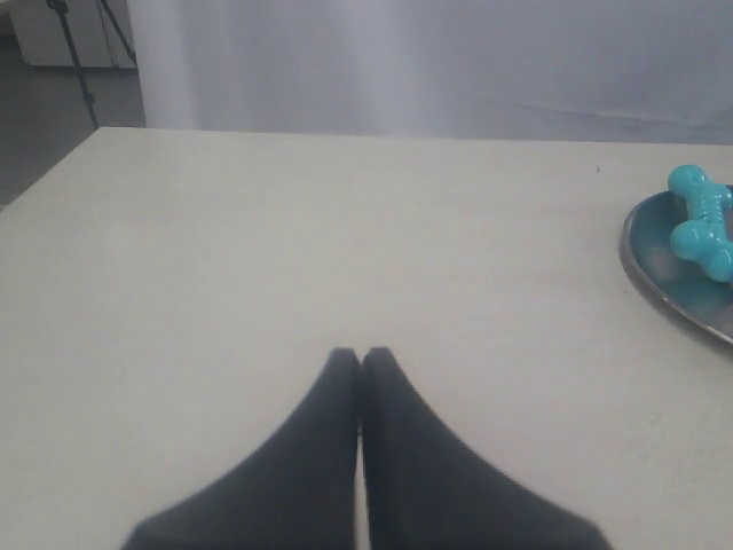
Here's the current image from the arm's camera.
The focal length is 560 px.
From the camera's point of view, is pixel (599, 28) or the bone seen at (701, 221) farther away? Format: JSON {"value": "pixel (599, 28)"}
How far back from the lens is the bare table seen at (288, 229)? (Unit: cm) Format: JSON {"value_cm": 50.0}
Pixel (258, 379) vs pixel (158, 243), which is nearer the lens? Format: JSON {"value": "pixel (258, 379)"}
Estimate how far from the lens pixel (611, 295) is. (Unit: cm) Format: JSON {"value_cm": 42.0}
